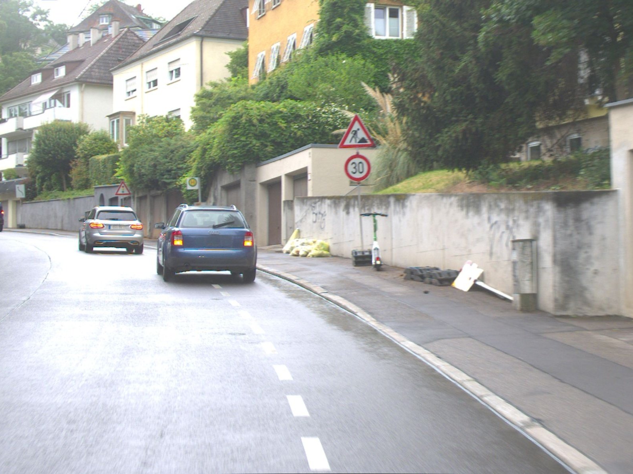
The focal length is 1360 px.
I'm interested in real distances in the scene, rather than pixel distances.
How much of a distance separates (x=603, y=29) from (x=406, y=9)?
3704 centimetres

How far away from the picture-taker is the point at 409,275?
25006 millimetres

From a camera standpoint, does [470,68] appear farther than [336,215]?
No

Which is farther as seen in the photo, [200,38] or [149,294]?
[200,38]

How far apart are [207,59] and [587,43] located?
56.7 meters

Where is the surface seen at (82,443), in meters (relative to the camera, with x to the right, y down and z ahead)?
(-1.50, 1.31, 8.70)

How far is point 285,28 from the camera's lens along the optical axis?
63064 millimetres

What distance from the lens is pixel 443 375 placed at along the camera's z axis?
40.5ft

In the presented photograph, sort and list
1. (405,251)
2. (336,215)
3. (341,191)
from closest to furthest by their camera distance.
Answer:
1. (405,251)
2. (336,215)
3. (341,191)

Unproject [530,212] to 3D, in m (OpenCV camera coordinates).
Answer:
(3.00, -0.34, 19.01)

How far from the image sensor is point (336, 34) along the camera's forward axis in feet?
173

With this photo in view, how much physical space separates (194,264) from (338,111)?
23.8m

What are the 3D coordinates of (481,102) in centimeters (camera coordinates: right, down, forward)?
(295, -238, 2416)

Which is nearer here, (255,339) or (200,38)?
(255,339)

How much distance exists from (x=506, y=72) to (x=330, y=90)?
24.5 meters

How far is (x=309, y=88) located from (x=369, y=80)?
2.18 metres

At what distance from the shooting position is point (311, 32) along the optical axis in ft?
194

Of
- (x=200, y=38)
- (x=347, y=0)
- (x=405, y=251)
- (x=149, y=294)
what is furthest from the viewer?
(x=200, y=38)

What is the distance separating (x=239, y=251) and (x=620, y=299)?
29.4ft

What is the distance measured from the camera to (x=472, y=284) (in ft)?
70.3

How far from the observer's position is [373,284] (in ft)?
74.7

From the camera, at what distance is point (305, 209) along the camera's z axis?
40477mm

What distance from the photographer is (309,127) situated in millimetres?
47272
